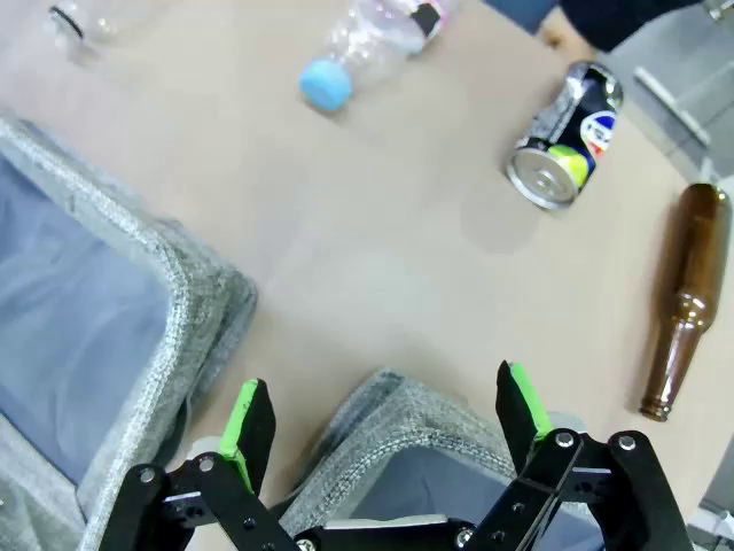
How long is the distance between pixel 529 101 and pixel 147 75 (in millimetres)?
286

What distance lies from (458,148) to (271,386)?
196mm

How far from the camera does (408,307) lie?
257mm

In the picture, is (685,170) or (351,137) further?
(685,170)

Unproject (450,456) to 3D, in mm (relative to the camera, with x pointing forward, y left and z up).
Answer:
(242, -51, -106)

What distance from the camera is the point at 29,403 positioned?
214 millimetres

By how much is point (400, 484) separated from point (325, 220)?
0.170m

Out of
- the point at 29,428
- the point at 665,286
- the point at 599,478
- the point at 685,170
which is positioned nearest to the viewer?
the point at 599,478

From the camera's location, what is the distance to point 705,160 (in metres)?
1.344

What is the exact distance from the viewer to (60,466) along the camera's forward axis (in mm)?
212

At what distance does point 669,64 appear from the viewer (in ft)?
4.433

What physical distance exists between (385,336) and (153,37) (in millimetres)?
283

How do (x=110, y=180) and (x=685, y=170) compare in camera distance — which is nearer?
(x=110, y=180)

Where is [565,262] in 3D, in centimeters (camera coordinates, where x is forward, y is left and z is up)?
(27.3, -14.0, 1.5)

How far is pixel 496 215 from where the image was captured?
10.63 inches

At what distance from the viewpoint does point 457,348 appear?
258mm

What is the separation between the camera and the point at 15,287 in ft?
0.718

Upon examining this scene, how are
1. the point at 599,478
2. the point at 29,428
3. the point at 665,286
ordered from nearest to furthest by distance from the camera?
the point at 599,478, the point at 29,428, the point at 665,286

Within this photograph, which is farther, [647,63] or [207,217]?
[647,63]

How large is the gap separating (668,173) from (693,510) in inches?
12.63

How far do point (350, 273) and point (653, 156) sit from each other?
11.18 inches

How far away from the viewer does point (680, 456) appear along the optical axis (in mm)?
274

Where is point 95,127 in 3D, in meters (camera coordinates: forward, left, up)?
(0.243, 0.195, 0.112)
